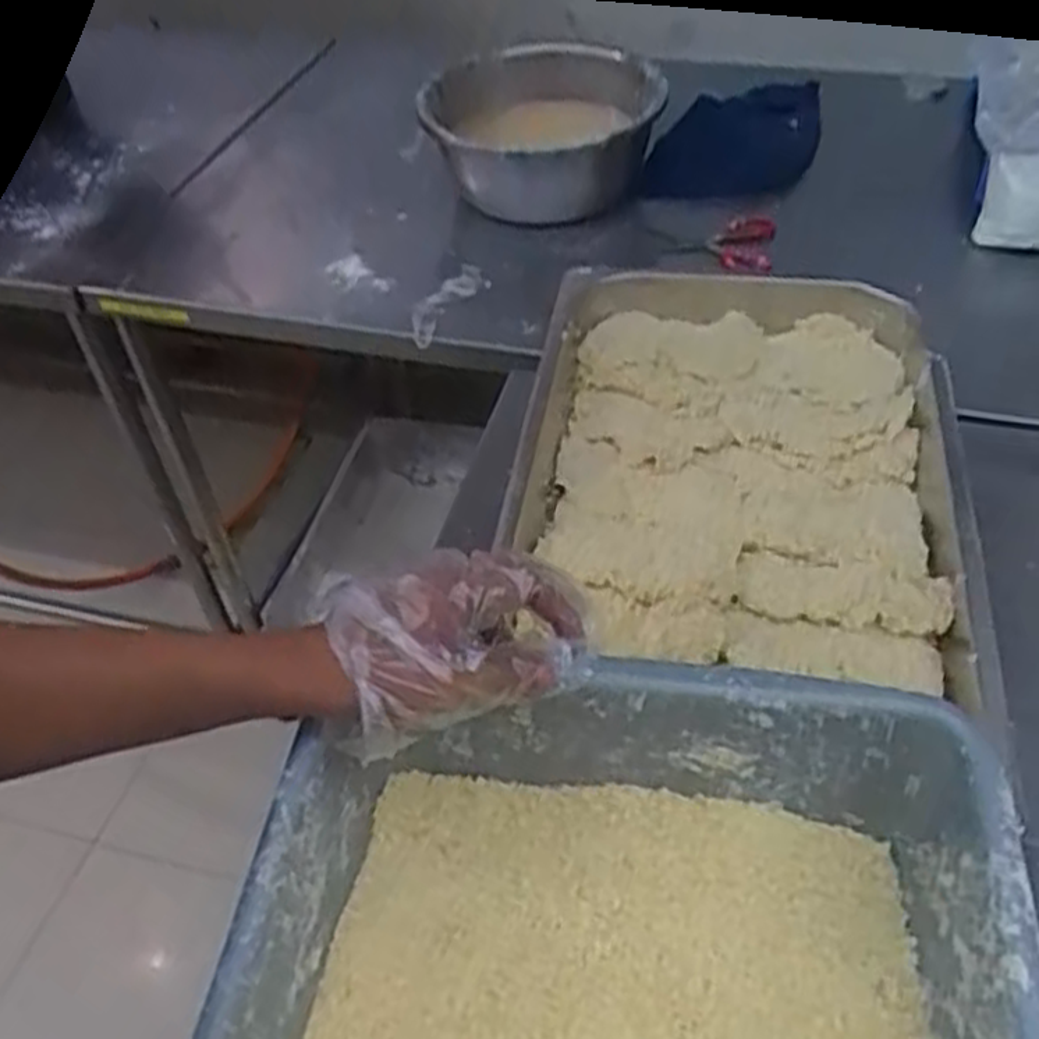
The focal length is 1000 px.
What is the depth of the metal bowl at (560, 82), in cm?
106.7
